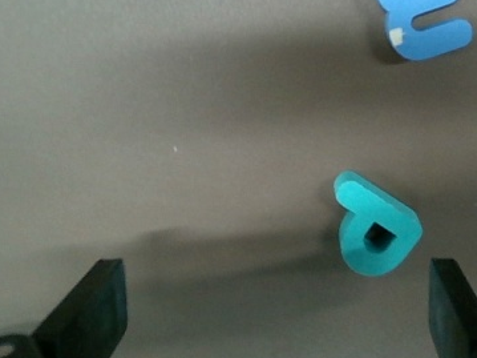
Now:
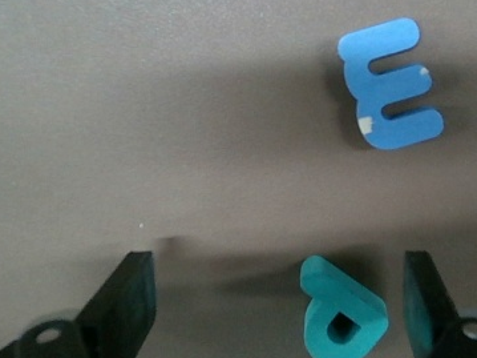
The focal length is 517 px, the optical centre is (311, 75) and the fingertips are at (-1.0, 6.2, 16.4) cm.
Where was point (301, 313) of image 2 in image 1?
[337, 226]
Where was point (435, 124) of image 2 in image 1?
[464, 33]
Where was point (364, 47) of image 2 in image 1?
out of view
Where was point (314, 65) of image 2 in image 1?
out of view
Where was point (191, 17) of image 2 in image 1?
out of view
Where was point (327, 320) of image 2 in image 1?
[363, 230]
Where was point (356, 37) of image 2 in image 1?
out of view
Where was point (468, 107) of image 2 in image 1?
out of view
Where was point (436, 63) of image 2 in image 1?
out of view
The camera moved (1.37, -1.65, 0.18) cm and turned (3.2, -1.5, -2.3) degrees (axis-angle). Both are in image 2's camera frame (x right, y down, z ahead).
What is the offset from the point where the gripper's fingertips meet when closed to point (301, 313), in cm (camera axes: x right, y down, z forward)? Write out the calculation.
In image 1: (337, 226)
Lens distortion: small
With the camera's turn undone = (337, 226) rotated by (-3.2, 1.5, 2.3) degrees = (344, 259)
Parallax in y = 259 − 313 = -54 px
Pixels from centre = 259 − 75 = 184 px
Depth = (focal length × move down − pixels from centre × move ahead) ÷ parallax = (517 × (-1.65) − 184 × 0.18) ÷ (-54) = (-853.05 − 33.12) ÷ (-54) = -886.17 ÷ (-54) = 16.4 cm
Right of the camera = (x − centre x) × depth ÷ focal length = (301 − 311) × 16.4 ÷ 517 = -0.3 cm
Down from the camera = (y − centre y) × depth ÷ focal length = (313 − 75) × 16.4 ÷ 517 = 7.5 cm
From the fingertips = (right, down, depth) − fingertips = (-0.3, 7.5, 16.4) − (-1.0, 6.2, 16.4) = (0.7, 1.3, 0.0) cm
Between the fingers? maybe
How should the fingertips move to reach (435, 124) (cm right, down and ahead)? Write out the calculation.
In image 1: (464, 33)
Lens distortion: small
With the camera's turn undone = (464, 33) rotated by (-3.2, 1.5, 2.3) degrees = (479, 68)
Parallax in y = 68 − 124 = -56 px
Pixels from centre = 68 − 75 = -7 px
Depth = (focal length × move down − pixels from centre × move ahead) ÷ parallax = (517 × (-1.65) − (-7) × 0.18) ÷ (-56) = (-853.05 − (-1.26)) ÷ (-56) = -851.79 ÷ (-56) = 15.2 cm
Right of the camera = (x − centre x) × depth ÷ focal length = (435 − 311) × 15.2 ÷ 517 = 3.6 cm
Down from the camera = (y − centre y) × depth ÷ focal length = (124 − 75) × 15.2 ÷ 517 = 1.4 cm
From the fingertips = (right, down, depth) − fingertips = (3.6, 1.4, 15.2) − (-1.0, 6.2, 16.4) = (4.6, -4.8, -1.2) cm
Between the fingers? no
